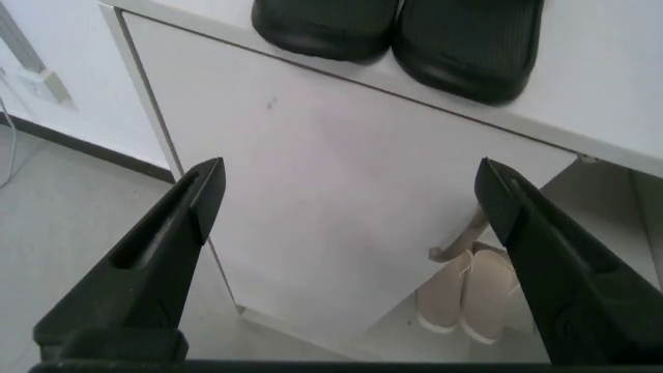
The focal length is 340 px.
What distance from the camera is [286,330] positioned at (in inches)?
29.72

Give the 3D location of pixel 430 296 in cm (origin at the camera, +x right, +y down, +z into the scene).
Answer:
(15.4, 17.1, 52.0)

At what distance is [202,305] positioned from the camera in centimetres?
78.7

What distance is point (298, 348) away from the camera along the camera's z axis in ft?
2.42

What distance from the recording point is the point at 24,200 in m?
0.89

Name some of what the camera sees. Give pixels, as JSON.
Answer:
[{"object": "cabinet", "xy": [310, 177]}]

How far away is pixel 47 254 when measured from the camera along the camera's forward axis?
2.666 ft

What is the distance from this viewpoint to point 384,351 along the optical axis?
65.1 centimetres

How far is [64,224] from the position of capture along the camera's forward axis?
0.86 m

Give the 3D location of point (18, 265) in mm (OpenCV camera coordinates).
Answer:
(-739, 189, 793)

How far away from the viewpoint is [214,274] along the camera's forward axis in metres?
0.83
